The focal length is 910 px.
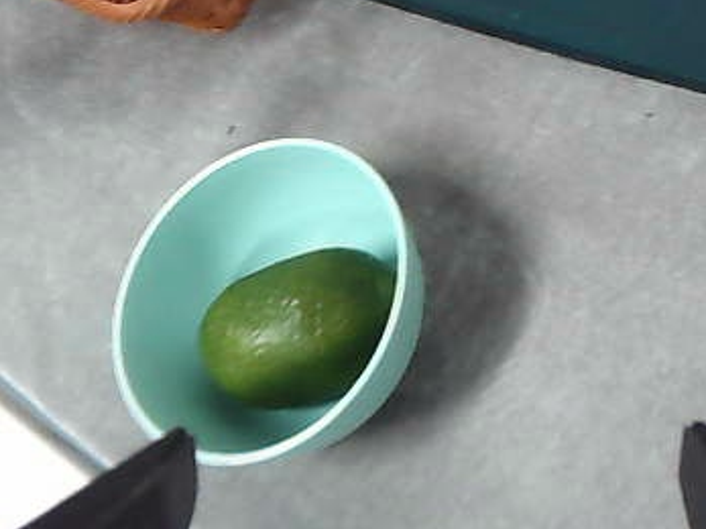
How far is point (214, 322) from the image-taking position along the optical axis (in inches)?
13.30

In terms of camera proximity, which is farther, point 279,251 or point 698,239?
point 279,251

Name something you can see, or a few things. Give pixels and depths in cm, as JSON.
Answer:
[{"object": "bowl", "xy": [208, 239], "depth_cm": 37.3}]

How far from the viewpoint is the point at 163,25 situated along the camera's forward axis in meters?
0.489

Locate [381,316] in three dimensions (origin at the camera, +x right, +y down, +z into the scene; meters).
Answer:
(0.010, 0.018, 0.325)

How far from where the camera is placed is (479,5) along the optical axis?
1.274 feet

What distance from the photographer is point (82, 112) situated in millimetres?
493

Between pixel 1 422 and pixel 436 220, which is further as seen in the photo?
pixel 1 422

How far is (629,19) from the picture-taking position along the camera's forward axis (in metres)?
0.354

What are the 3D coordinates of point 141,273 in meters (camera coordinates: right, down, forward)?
(-0.079, 0.003, 0.356)

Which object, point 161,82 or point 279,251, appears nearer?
point 279,251

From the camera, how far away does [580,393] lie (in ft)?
1.035

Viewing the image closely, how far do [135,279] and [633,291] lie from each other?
0.184 metres

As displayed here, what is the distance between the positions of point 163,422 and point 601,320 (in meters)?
0.158

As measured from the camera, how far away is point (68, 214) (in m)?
0.470

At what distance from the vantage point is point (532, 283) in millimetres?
339

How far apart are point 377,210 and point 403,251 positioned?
5.1 cm

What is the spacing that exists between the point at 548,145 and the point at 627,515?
5.65 inches
